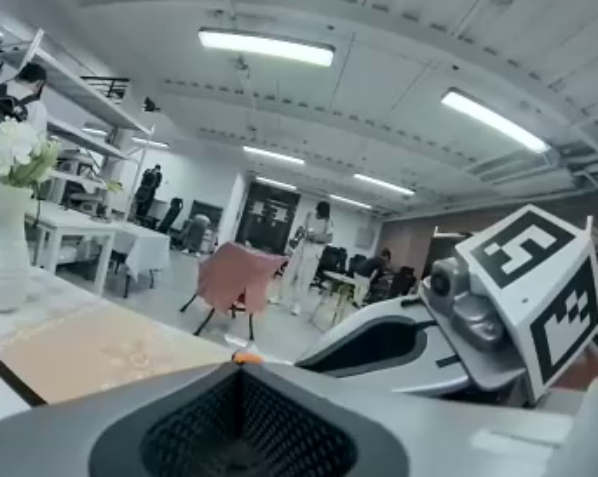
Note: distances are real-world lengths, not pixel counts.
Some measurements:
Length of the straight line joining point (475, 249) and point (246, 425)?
I'd say 0.17 metres.

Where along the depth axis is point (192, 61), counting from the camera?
Close to 2.53 metres.

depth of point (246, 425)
Roughly 0.09 metres.

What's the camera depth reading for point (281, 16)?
I'd estimate 1.82 metres.

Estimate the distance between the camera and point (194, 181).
3.91 metres or so.

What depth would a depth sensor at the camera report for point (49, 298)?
About 0.30 metres from the camera.

